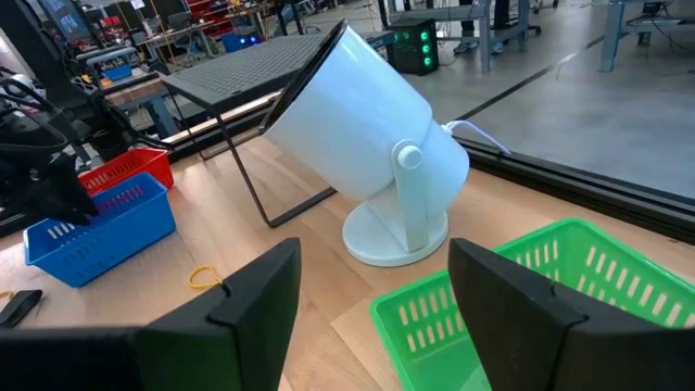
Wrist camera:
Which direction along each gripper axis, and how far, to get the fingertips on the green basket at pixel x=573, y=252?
Right 141 mm, down 63 mm, forward 110 mm.

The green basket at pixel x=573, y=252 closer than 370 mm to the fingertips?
Yes.

